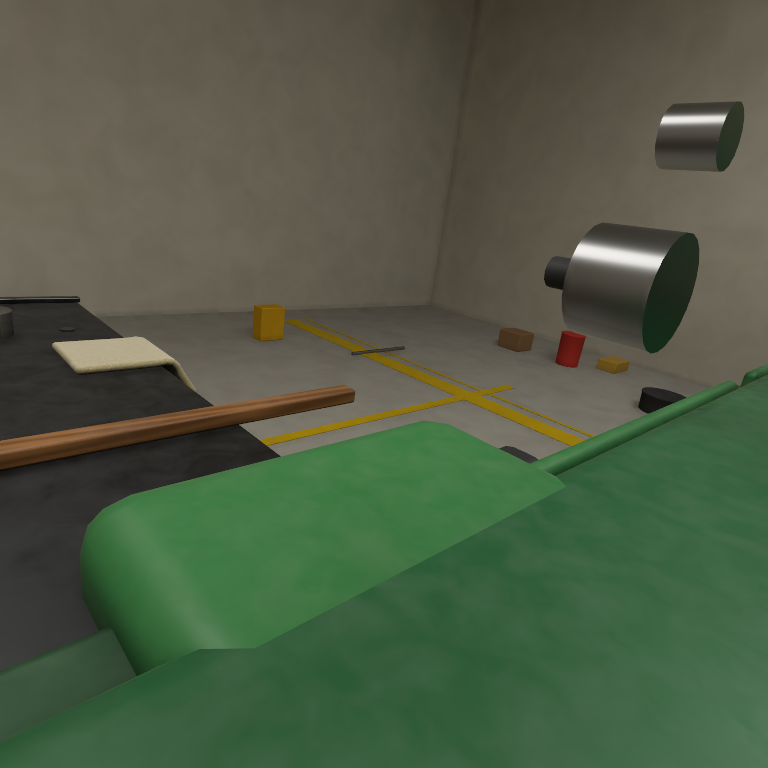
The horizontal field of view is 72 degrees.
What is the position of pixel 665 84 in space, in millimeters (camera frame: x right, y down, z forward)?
(2567, -2731, 4797)

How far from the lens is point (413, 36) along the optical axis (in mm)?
5626

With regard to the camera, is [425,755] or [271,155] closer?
[425,755]

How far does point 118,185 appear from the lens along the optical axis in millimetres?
4191

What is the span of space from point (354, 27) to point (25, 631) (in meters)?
5.977

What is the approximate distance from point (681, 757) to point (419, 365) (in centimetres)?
398.3

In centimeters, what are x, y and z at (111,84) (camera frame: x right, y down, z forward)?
(-204.4, -224.7, 394.6)

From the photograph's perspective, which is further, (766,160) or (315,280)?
(315,280)

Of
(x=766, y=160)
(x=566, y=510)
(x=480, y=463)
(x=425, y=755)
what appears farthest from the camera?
(x=766, y=160)

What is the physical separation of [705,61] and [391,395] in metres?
4.096

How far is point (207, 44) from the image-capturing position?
14.110 feet

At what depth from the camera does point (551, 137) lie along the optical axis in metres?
5.643

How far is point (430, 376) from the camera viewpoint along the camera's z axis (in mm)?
4017

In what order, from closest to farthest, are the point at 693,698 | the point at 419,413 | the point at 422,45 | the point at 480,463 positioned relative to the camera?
the point at 693,698 < the point at 480,463 < the point at 419,413 < the point at 422,45

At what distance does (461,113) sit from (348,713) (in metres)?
7.128

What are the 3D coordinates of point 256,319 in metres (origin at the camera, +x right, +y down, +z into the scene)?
(-1.050, -0.531, 4.332)

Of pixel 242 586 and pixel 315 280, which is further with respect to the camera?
pixel 315 280

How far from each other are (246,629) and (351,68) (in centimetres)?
592.2

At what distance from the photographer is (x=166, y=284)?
469.7cm

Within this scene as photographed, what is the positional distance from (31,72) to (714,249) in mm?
5547

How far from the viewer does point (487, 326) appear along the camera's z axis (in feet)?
20.575

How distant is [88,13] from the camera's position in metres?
3.721

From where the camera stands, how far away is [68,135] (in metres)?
3.868
